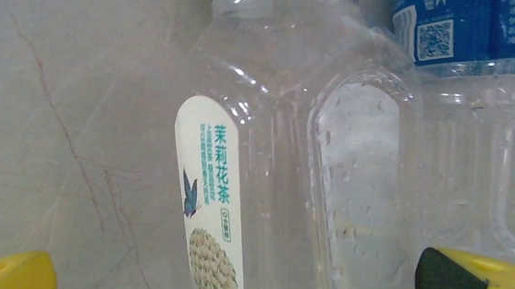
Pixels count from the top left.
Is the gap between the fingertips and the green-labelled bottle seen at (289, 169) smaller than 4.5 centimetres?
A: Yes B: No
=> A
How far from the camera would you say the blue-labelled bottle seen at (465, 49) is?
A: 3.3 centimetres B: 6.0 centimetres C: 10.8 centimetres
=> C
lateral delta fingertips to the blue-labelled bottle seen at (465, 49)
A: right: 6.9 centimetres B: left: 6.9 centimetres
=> A
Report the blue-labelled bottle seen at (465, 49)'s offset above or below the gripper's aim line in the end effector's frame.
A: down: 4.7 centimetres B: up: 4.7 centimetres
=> B
